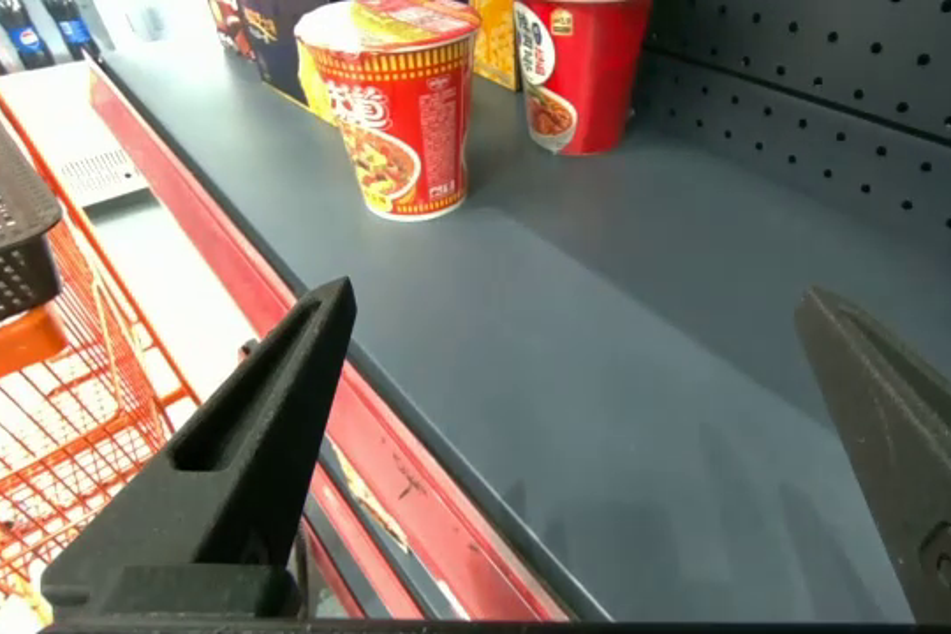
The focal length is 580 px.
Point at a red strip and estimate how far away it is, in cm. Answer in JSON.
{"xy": [460, 546], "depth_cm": 23.0}
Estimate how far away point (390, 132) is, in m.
0.32
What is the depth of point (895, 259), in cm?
33.4
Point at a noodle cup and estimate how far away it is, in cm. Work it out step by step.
Location: (578, 34)
Edge pixels: (523, 77), (633, 77)
Size in pixels = 633 - 523 = 110 px
True size: about 7.6 cm
Depth = focal length * true size / size in pixels = 580 * 7.6 / 110 = 40.1 cm
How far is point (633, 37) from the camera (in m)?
0.38
